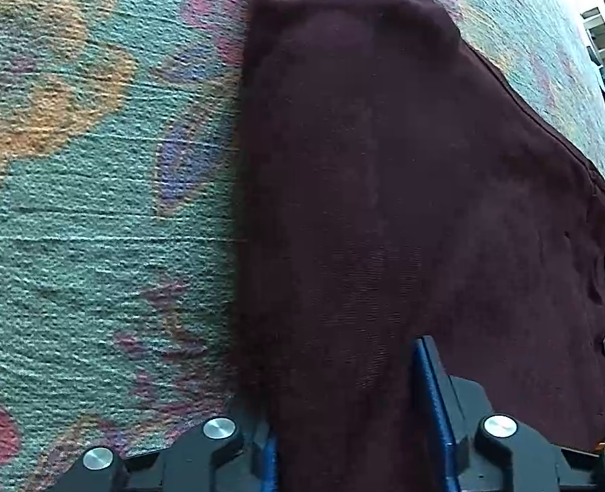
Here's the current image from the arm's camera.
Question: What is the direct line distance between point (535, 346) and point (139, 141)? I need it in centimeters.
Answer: Around 18.4 cm

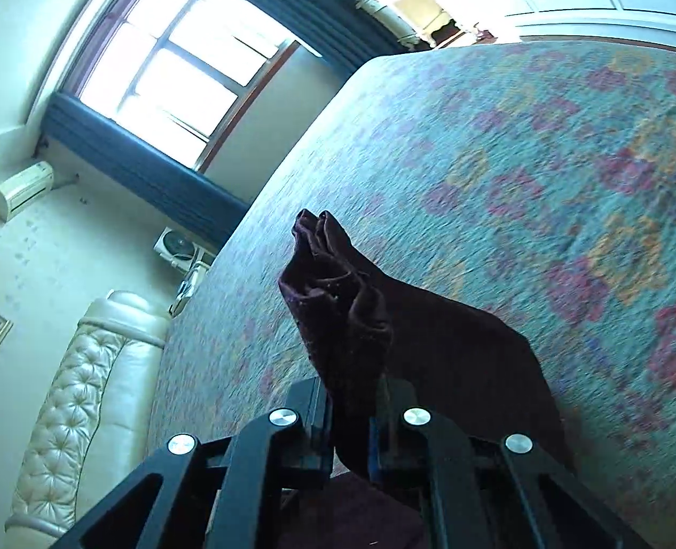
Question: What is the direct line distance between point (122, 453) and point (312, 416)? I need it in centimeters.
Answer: Around 160.5 cm

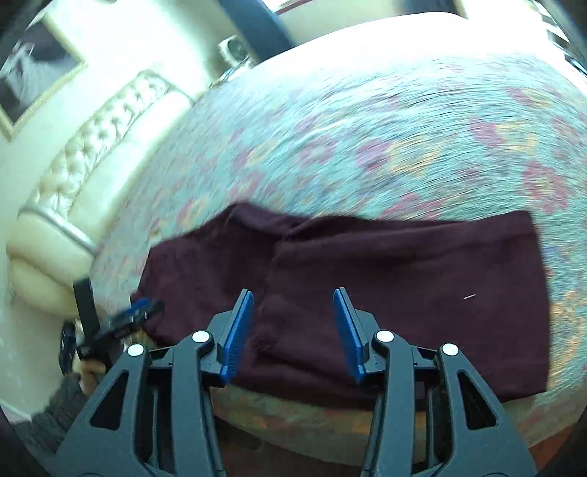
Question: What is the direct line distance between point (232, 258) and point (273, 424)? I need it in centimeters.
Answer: Around 20.3 cm

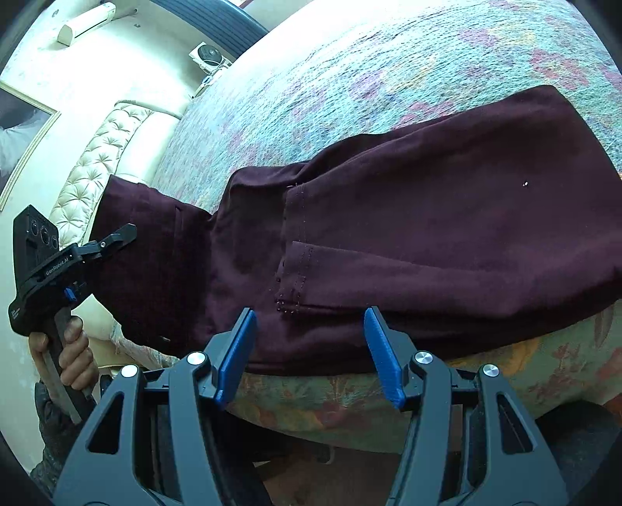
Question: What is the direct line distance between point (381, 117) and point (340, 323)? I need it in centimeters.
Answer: Around 18.9 cm

